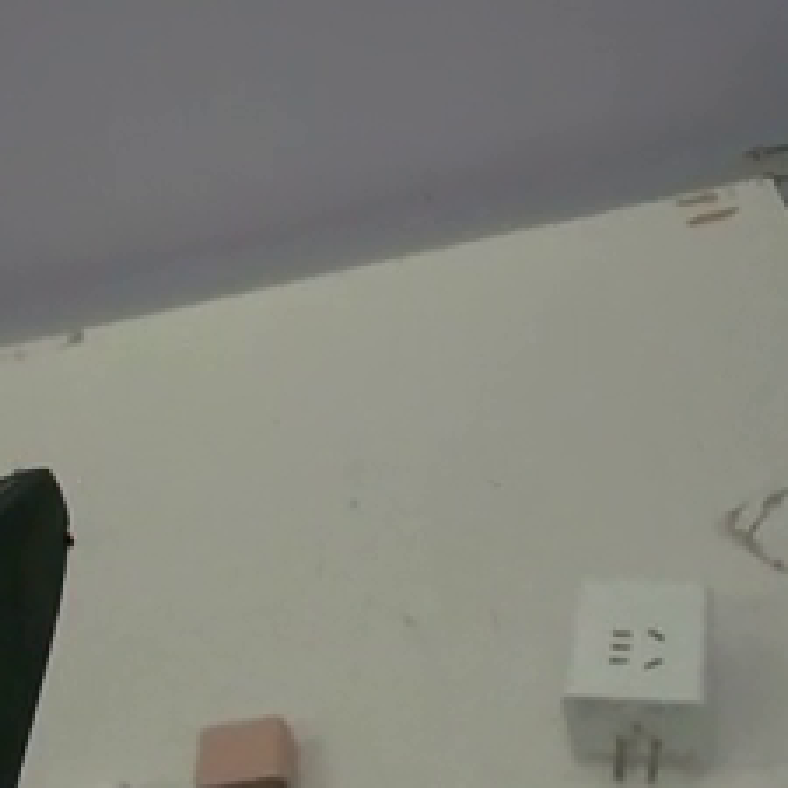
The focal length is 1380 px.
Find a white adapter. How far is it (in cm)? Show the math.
Location: (639, 709)
Opposite edges: (569, 681), (709, 681)
Size in the image = 709 - 569 = 140 px
Actual size ≈ 5.6 cm
Distance from the camera = focal length · actual size / size in the image = 1380 · 5.6 / 140 = 55.2 cm
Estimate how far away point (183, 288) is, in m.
0.879
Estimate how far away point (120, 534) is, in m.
0.736
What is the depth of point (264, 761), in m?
0.596
